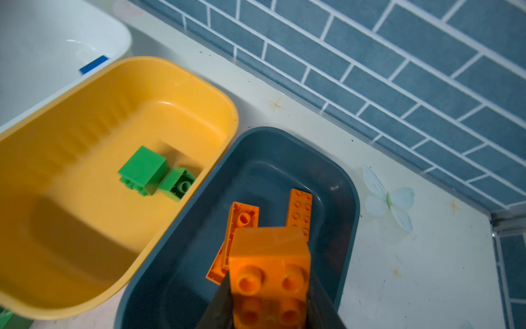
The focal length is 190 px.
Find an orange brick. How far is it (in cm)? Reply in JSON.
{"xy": [300, 200], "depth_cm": 26.2}
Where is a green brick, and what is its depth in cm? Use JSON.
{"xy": [143, 173], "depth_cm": 20.5}
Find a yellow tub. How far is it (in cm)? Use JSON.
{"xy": [81, 231], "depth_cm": 19.8}
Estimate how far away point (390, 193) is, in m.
0.323
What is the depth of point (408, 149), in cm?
37.3
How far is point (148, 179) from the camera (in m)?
0.203
